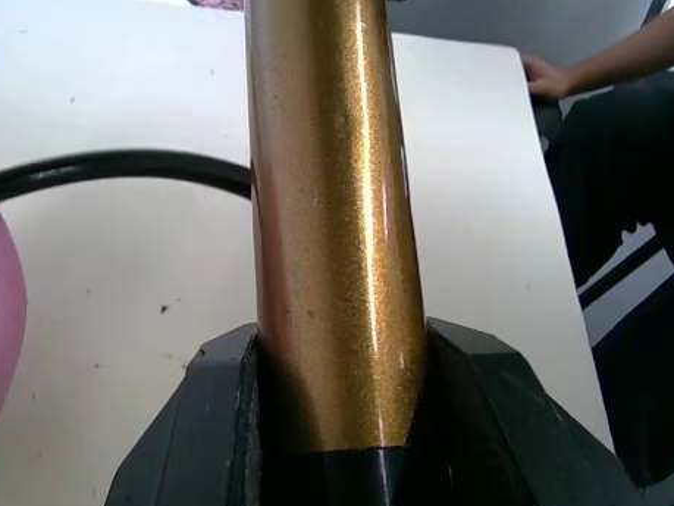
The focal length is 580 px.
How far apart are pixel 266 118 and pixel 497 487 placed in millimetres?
64

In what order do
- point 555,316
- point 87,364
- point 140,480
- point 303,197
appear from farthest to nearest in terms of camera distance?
point 555,316 > point 87,364 > point 303,197 > point 140,480

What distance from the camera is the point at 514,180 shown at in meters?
0.381

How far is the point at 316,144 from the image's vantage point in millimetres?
90

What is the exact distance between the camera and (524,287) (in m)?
0.294

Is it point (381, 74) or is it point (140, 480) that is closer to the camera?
point (140, 480)

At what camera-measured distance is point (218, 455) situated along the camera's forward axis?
61 mm

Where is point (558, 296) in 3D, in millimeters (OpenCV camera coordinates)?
(108, 22, 292)

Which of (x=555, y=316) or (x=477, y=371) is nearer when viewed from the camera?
(x=477, y=371)

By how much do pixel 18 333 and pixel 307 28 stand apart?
0.098 m

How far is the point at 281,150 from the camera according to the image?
9.1 centimetres

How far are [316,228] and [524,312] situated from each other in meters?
0.217

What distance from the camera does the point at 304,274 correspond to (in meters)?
0.083

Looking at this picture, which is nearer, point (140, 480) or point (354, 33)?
point (140, 480)

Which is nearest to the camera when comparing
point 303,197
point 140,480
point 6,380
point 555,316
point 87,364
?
point 140,480

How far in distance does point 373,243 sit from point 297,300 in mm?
14

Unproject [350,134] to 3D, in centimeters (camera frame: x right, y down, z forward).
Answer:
(0.2, -1.8, 9.1)

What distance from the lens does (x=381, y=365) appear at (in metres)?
0.079

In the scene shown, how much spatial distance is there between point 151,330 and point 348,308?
0.173 meters

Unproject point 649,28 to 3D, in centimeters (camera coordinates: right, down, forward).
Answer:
(47.5, -34.0, 93.0)

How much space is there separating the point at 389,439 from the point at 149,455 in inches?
1.23

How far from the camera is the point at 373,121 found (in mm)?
94

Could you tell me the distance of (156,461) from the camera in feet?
0.202
